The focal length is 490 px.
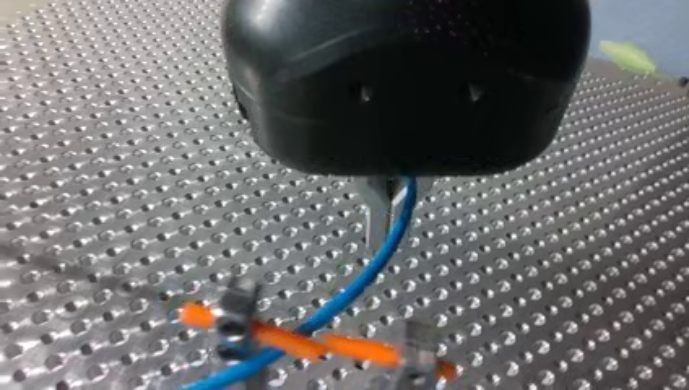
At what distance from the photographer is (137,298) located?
0.863ft

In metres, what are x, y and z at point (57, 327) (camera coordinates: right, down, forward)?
(-0.143, 0.060, 0.243)

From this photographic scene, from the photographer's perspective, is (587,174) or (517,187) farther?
(587,174)

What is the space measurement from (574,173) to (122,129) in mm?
372

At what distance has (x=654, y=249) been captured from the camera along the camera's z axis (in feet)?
1.215

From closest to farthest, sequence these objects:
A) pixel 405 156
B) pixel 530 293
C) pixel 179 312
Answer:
pixel 405 156 → pixel 179 312 → pixel 530 293

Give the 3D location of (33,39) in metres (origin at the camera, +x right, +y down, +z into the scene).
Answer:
(-0.282, -0.149, 0.443)

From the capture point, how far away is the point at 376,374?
253mm

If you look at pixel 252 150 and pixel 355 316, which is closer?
pixel 355 316

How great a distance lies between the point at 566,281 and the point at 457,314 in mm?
86

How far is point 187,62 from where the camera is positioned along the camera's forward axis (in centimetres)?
46.2

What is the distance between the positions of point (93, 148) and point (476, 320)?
28.2 cm

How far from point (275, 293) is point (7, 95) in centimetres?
27.3

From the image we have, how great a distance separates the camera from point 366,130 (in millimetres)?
86

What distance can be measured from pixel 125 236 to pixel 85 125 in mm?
122

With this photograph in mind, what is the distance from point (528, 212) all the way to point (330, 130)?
324 millimetres

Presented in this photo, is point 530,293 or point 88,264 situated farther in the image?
point 530,293

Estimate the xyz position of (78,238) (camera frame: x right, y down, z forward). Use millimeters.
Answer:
(-156, 19, 287)

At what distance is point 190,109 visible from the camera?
1.333 feet

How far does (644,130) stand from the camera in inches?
20.60

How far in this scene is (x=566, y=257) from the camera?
1.136ft

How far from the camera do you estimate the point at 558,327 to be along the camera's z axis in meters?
0.298

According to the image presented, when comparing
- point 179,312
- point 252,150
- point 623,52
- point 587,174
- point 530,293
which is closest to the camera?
point 179,312
